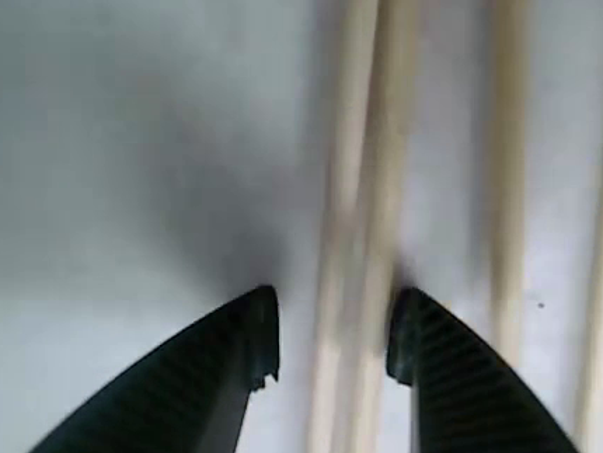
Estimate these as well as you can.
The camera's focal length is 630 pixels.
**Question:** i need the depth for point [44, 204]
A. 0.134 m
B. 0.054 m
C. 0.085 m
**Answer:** A.

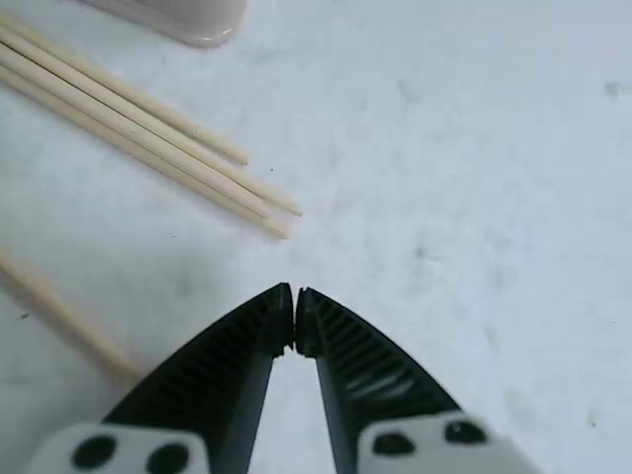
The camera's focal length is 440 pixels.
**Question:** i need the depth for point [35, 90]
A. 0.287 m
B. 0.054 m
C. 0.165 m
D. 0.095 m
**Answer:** C.

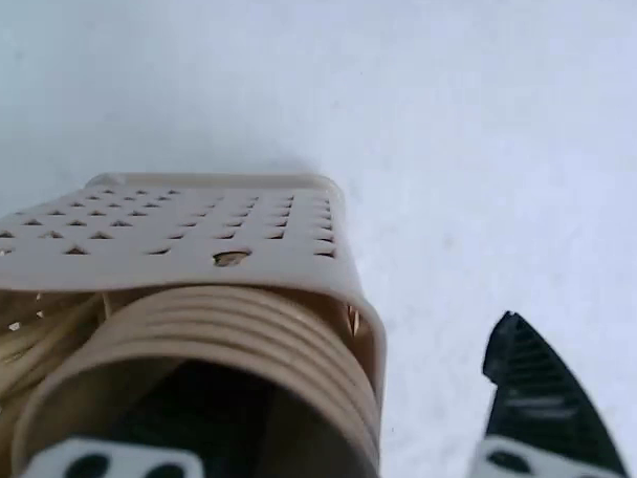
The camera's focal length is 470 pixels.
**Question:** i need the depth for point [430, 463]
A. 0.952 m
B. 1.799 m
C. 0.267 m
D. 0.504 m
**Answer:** C.

